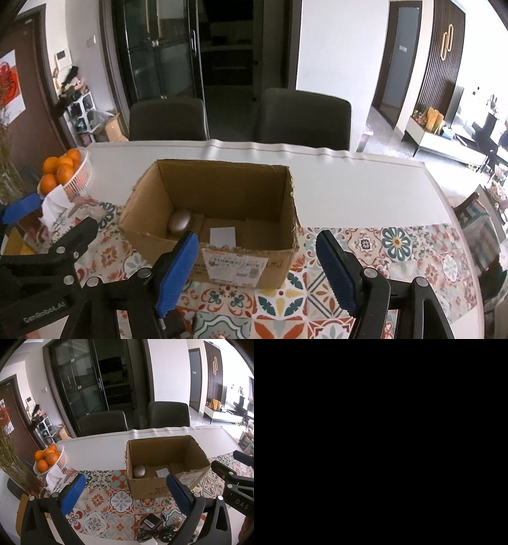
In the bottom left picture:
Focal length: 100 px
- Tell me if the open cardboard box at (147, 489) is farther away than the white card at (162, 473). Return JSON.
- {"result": false}
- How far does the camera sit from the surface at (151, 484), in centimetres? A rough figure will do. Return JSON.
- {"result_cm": 22}
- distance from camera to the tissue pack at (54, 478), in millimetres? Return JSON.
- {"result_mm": 294}
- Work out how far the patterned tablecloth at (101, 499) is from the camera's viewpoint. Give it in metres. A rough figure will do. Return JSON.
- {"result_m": 0.33}
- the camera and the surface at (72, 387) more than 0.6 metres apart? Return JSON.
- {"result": true}
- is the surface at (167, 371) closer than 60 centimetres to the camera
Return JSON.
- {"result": false}
